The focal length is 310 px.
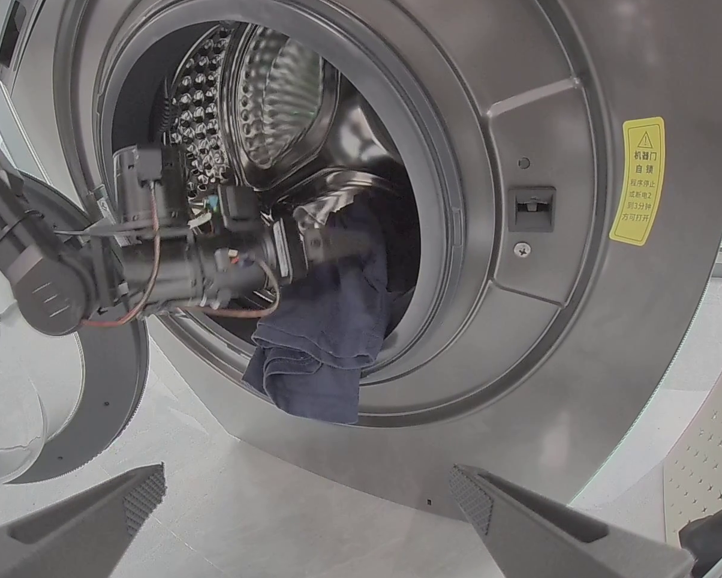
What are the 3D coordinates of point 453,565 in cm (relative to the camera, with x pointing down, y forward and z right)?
(38.3, 34.3, 14.9)

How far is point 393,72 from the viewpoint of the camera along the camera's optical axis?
0.401 ft

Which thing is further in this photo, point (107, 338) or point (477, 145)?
point (107, 338)

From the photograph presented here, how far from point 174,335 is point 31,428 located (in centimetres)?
21.3

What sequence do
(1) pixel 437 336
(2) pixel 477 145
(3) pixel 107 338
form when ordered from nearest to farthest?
(2) pixel 477 145
(1) pixel 437 336
(3) pixel 107 338

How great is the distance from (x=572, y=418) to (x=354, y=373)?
17.1 cm

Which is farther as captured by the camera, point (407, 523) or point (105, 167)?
point (407, 523)

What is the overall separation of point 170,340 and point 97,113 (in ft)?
1.014

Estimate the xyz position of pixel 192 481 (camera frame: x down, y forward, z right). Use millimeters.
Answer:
(395, 504, -332)

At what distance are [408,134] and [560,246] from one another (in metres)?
0.089

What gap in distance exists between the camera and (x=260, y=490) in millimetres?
482

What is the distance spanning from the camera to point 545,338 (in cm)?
17.1

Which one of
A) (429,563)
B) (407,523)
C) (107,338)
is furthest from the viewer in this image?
(407,523)

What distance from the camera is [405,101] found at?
0.129 meters

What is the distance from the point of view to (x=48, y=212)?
0.706 ft

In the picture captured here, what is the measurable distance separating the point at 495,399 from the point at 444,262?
11.5 cm

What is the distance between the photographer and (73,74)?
16.1cm

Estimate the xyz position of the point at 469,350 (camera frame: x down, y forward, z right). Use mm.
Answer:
(40, 203, 73)

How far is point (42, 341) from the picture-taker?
0.217 metres

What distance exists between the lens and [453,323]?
0.638 ft

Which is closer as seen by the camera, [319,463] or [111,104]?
[111,104]

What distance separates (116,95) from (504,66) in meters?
0.249

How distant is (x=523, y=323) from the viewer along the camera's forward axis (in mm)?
173
